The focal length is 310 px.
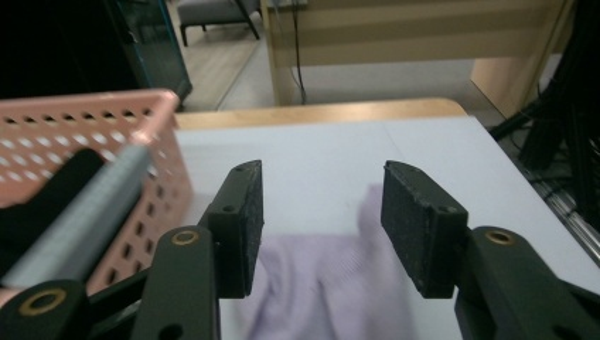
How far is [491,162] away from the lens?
0.24m

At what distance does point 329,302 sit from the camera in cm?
16.5

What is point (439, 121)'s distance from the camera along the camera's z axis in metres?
0.29

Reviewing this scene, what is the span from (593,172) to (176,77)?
6.279 feet

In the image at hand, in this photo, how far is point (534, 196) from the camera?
0.687 ft

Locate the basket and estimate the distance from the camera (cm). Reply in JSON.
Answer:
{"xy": [85, 112], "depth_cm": 21.2}

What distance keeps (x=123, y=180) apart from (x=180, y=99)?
1.91m

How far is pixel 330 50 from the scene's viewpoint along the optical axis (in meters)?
1.30

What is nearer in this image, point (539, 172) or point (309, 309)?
point (309, 309)

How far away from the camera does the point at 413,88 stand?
5.968 feet

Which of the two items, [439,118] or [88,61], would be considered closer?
[439,118]

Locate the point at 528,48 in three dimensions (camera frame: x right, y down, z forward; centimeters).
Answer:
(93.1, -49.0, 124.0)

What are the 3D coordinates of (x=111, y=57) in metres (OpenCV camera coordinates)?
(-0.763, -0.454, 1.237)

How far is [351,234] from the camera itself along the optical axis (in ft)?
0.66

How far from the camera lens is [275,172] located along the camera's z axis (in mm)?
258

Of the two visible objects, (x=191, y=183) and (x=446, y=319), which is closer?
(x=446, y=319)

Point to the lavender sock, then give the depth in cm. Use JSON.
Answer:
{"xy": [326, 291], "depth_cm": 17.0}

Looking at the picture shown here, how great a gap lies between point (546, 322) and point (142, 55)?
1665 millimetres

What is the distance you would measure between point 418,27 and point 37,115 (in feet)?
4.30
